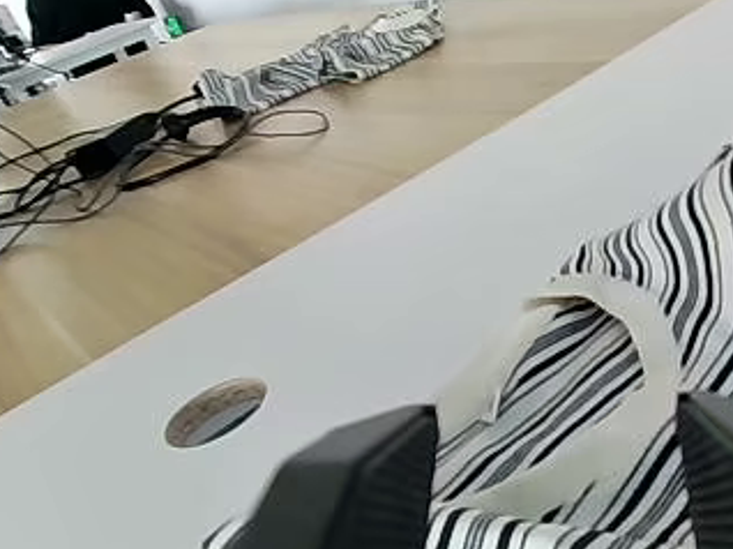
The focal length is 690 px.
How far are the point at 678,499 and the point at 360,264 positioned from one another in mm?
263

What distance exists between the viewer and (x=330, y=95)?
90.2 centimetres

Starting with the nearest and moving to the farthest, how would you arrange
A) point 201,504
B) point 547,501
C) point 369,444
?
point 369,444 → point 547,501 → point 201,504

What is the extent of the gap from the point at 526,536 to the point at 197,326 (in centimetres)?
28.6

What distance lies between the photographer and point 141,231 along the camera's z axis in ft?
2.206

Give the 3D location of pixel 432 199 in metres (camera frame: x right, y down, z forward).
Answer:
(0.044, -0.049, 0.475)

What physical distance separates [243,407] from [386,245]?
14.4 centimetres

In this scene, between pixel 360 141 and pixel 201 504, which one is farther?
pixel 360 141

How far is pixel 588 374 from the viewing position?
25.4cm

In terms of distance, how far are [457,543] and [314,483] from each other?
0.439 feet

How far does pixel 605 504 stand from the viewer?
0.643 feet

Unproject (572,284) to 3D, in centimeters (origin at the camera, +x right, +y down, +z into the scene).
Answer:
(9.1, 0.3, 30.3)

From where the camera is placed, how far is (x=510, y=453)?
0.772ft

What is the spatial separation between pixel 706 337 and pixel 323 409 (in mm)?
170

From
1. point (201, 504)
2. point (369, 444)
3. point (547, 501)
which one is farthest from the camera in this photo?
point (201, 504)

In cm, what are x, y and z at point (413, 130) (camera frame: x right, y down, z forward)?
(4.7, -13.2, 68.5)

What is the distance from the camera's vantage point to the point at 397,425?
8.8cm

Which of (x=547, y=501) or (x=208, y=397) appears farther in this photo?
(x=208, y=397)

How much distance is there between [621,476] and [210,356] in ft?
0.833

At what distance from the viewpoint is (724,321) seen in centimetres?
24.4

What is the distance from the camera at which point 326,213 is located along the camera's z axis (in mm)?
579

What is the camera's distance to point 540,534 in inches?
7.16
